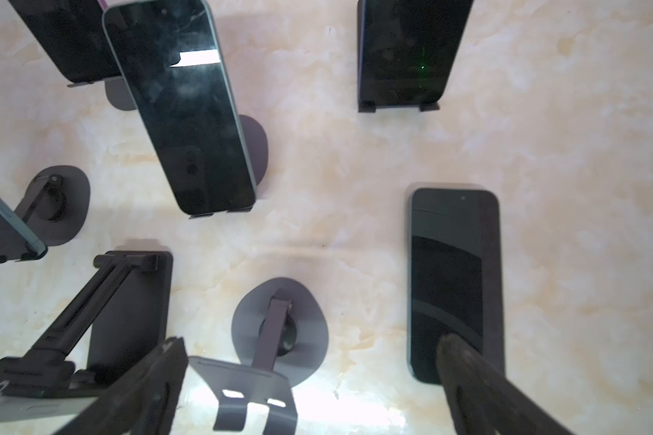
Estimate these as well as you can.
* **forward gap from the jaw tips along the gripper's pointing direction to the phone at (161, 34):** 13.7 cm
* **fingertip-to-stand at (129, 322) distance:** 22.7 cm
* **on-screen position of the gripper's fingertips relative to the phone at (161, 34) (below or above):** below
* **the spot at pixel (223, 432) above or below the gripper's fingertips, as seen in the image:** below
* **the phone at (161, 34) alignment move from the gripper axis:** left by 9.5 cm / up by 10.3 cm
